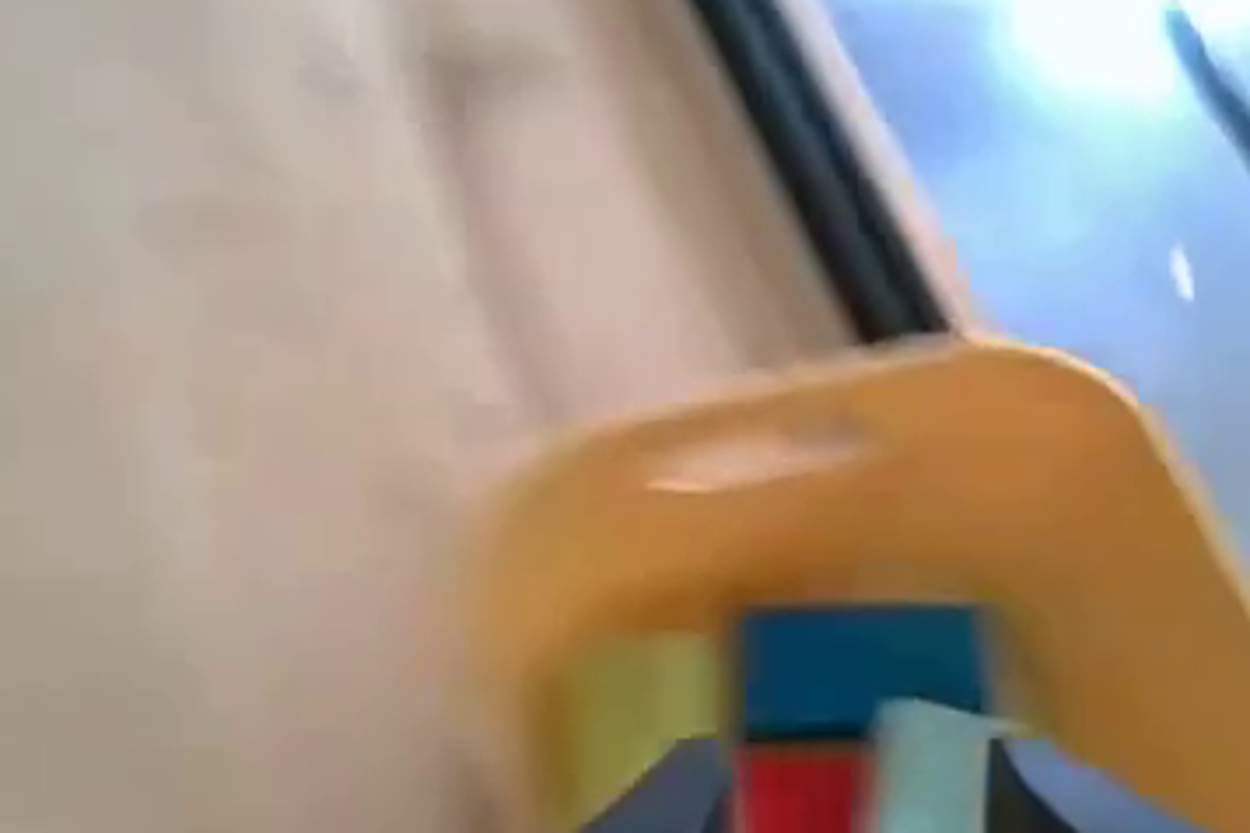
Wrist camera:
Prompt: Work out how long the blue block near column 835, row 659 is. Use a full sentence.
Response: The object referred to as the blue block near column 835, row 659 is roughly 5.8cm long.

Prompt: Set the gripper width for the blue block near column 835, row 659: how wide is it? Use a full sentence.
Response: The blue block near column 835, row 659 is approximately 3.0cm in width.

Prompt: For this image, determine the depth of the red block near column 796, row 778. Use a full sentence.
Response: The red block near column 796, row 778 has a depth from the camera of 24.2cm.

